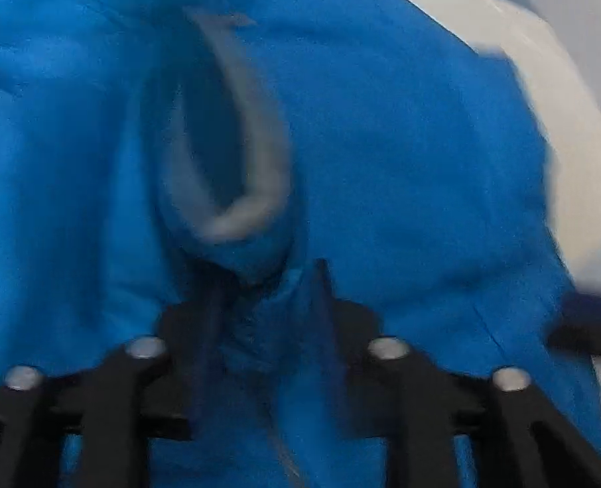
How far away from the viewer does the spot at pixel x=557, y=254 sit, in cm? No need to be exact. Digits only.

26

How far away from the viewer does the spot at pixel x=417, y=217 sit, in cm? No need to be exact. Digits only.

20

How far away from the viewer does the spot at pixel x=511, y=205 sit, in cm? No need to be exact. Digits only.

24

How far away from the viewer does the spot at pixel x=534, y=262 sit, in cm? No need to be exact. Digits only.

23

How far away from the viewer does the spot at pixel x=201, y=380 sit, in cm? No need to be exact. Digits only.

8

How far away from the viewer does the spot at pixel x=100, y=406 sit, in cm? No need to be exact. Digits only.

7

